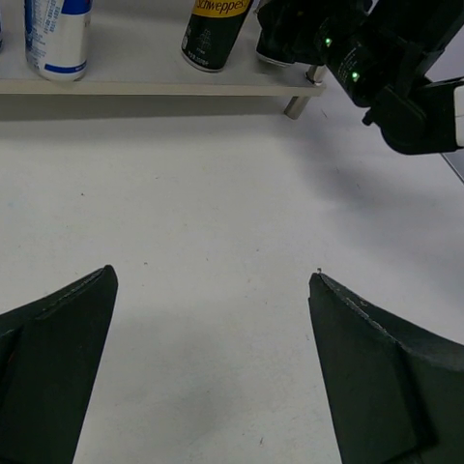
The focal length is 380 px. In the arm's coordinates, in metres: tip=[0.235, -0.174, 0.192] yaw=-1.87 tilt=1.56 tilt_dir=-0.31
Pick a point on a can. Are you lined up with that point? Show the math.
Can: at (216, 19)
Going straight down, the gripper lands at: (127, 398)
Error right in the picture ≈ 0.006 m
Error up in the picture ≈ 0.344 m
Picture right, in the arm's axes = (cos(yaw), sin(yaw)) = (cos(-1.87), sin(-1.87)) = (-0.295, -0.956)
Picture up, in the arm's axes = (-sin(yaw), cos(yaw)) = (0.956, -0.295)
Move = error right × picture right + error up × picture up = 0.006 × (-0.295, -0.956) + 0.344 × (0.956, -0.295) = (0.327, -0.107) m
Target = tip + move = (0.235, -0.174) + (0.327, -0.107) = (0.562, -0.281) m
Distance to move = √(0.327² + (-0.107)²) = 0.344 m
Lined up (within 0.02 m)? 0.344 ≥ 0.02, so no
